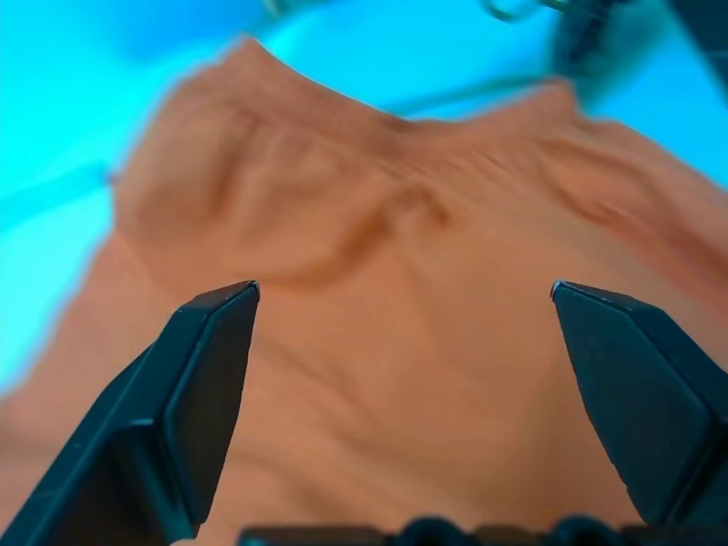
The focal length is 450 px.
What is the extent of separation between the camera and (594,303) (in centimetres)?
9.1

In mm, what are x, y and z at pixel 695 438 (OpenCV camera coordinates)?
(47, 23, 62)

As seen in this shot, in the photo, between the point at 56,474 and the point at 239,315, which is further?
the point at 239,315

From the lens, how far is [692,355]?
0.227ft

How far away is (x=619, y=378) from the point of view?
0.263ft

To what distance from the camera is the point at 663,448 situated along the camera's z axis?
0.225 ft

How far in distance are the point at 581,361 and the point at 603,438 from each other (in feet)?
0.05

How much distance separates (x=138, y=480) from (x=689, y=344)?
0.285 feet

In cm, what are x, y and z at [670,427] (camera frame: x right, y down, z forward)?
(4.7, 2.3, 6.7)

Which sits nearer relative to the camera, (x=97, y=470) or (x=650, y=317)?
(x=97, y=470)

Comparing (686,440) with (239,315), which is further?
(239,315)

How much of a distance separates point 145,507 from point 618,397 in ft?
0.26

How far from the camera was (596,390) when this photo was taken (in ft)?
0.29

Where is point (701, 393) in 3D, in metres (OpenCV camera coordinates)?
(0.048, 0.017, 0.062)

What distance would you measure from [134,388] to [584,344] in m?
0.09

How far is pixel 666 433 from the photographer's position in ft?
0.22

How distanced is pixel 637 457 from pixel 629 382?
0.01 m

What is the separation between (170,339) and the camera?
0.236ft

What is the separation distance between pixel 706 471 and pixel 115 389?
0.280 ft

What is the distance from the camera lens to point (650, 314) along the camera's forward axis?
0.08 m

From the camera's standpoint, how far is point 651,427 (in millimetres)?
71
